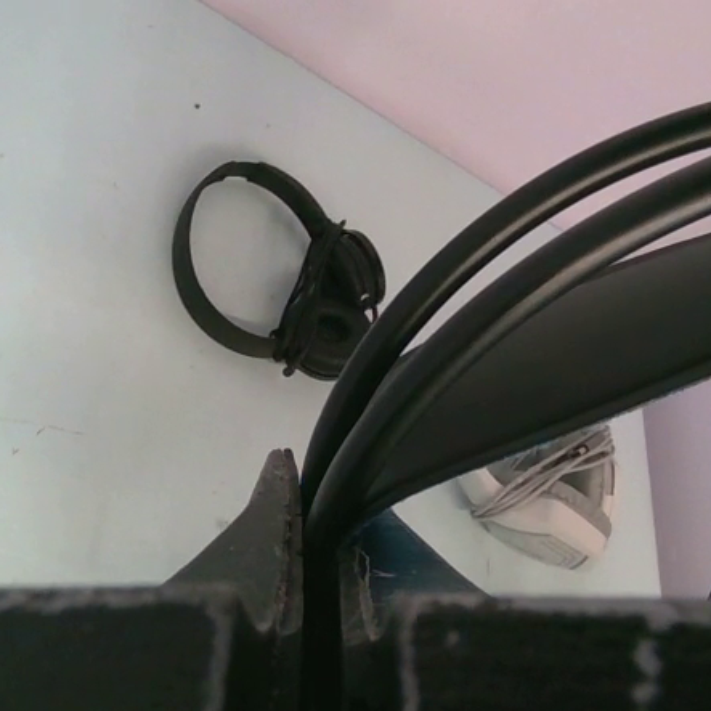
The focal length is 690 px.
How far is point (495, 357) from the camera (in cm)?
9.3
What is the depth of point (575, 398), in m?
0.08
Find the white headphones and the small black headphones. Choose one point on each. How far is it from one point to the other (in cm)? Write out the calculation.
White headphones: pixel (541, 496), depth ≈ 59.4 cm
Small black headphones: pixel (328, 316), depth ≈ 54.1 cm
Difference across the image ≈ 23.6 cm
Depth difference = 59.4 - 54.1 = 5.3 cm
Total distance = sqrt(difference across the image^2 + depth difference^2) = sqrt(23.6^2 + 5.3^2) = 24.2 cm
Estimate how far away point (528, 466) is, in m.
0.62
